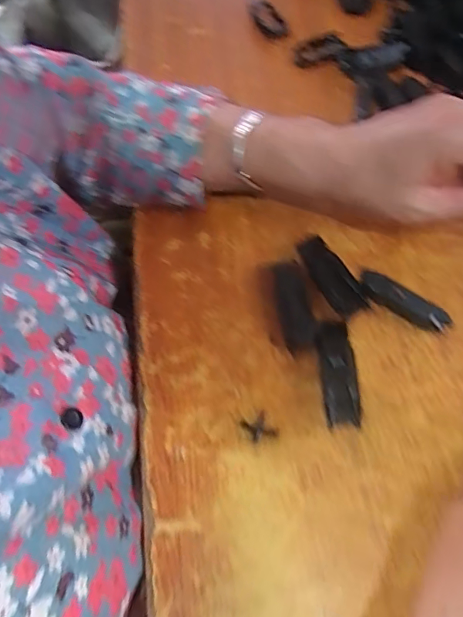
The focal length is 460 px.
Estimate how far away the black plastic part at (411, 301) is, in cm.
30.4
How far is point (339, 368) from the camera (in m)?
0.28
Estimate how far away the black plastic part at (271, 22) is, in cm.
43.7
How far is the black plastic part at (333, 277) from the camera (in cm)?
31.8
